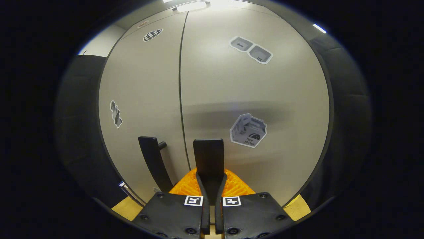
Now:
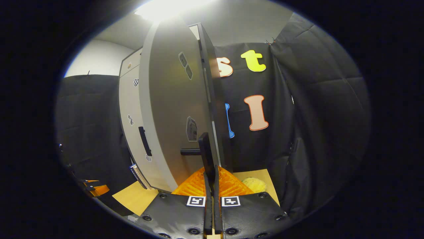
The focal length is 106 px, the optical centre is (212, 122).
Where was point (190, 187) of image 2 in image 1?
on the gripper
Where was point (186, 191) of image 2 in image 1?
on the gripper
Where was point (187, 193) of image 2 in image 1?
on the gripper
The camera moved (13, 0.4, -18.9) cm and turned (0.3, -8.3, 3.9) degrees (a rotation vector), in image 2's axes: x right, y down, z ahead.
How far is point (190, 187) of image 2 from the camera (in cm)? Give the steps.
Same point in image 1: it moves with the camera, so can't triangulate
Depth by eye ≈ 8.0 cm
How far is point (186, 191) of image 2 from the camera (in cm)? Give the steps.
Same point in image 1: it moves with the camera, so can't triangulate
Depth by eye ≈ 7.3 cm
